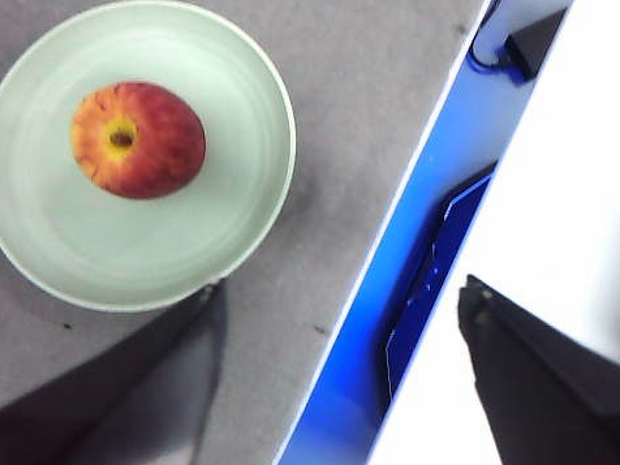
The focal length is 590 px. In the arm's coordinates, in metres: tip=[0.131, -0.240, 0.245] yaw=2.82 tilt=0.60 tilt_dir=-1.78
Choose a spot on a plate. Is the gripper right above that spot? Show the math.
Plate: at (74, 240)
Where the gripper would land: (376, 312)
Offset right in the image ≈ -0.191 m
Offset up in the image ≈ 0.047 m
Image right, in the arm's axes = (cos(yaw), sin(yaw)) = (cos(2.82), sin(2.82)) = (-0.949, 0.316)
Image up, in the arm's axes = (-sin(yaw), cos(yaw)) = (-0.316, -0.949)
Move = offset right * image right + offset up * image up = -0.191 * (-0.949, 0.316) + 0.047 * (-0.316, -0.949) = (0.166, -0.105) m
Target = tip + move = (0.131, -0.240) + (0.166, -0.105) = (0.297, -0.345) m
Length of the move = sqrt(0.166^2 + (-0.105)^2) = 0.196 m
Lined up (within 0.02 m)? 0.196 >= 0.02, so no
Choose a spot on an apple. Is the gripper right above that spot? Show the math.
Apple: at (138, 141)
Where the gripper would land: (376, 312)
Offset right in the image ≈ -0.127 m
Offset up in the image ≈ 0.094 m
Image right, in the arm's axes = (cos(yaw), sin(yaw)) = (cos(2.82), sin(2.82)) = (-0.949, 0.316)
Image up, in the arm's axes = (-sin(yaw), cos(yaw)) = (-0.316, -0.949)
Move = offset right * image right + offset up * image up = -0.127 * (-0.949, 0.316) + 0.094 * (-0.316, -0.949) = (0.091, -0.129) m
Target = tip + move = (0.131, -0.240) + (0.091, -0.129) = (0.222, -0.369) m
Length of the move = sqrt(0.091^2 + (-0.129)^2) = 0.158 m
Lined up (within 0.02 m)? 0.158 >= 0.02, so no
